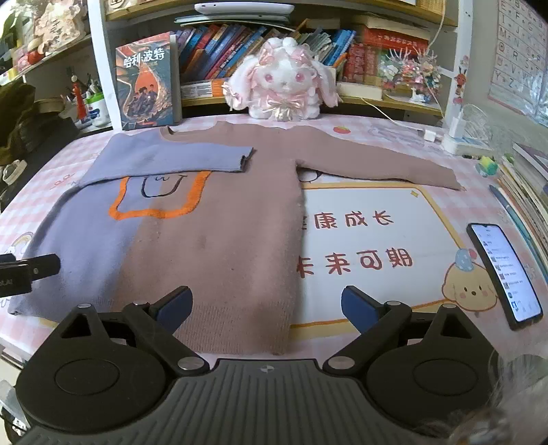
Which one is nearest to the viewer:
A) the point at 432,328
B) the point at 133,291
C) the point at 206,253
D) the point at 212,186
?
the point at 432,328

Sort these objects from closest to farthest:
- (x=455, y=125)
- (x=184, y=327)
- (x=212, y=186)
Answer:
(x=184, y=327), (x=212, y=186), (x=455, y=125)

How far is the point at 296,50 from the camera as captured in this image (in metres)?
0.413

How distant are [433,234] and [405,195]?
0.079 m

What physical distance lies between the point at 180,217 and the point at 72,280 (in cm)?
15.2

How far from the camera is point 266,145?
41.7 cm

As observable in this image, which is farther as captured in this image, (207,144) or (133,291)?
(207,144)

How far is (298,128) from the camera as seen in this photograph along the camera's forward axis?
449mm

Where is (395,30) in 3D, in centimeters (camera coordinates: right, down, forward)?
(34.8, -52.7, 46.3)

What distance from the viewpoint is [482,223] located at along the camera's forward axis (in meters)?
0.280

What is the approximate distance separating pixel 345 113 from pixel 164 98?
0.458m

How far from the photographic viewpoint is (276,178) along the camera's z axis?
0.342 meters

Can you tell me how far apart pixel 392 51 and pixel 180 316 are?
754mm

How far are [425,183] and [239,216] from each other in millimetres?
298

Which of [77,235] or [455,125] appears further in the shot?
[455,125]

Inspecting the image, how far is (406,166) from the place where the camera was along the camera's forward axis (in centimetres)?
37.3

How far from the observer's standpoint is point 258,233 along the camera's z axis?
26.9 cm

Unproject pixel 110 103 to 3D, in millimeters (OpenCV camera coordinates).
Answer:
(-414, -335, 535)

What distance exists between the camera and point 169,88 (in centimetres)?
49.1

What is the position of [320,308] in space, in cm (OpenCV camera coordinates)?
(4.8, 7.0, 21.1)

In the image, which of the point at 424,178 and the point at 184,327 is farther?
the point at 424,178

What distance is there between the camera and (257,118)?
0.540m

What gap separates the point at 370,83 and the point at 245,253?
0.623 m
